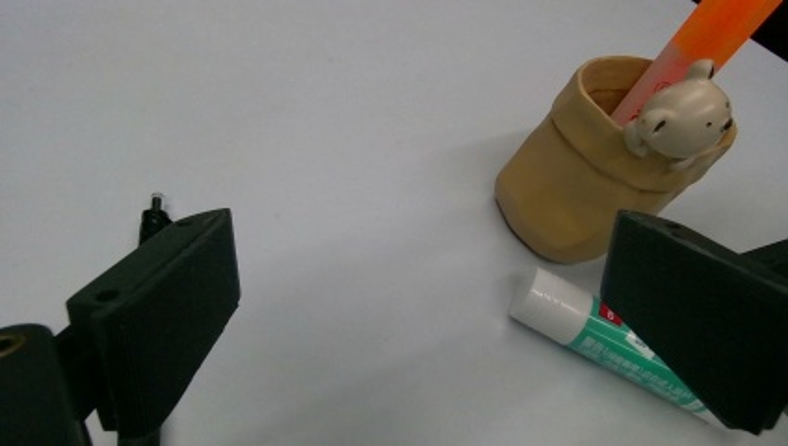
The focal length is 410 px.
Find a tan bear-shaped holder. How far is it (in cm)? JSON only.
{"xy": [573, 177], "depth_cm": 17.5}
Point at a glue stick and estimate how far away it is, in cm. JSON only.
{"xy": [554, 307], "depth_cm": 16.8}
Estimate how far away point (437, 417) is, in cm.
15.5
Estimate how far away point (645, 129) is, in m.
0.135
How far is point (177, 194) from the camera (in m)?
0.193
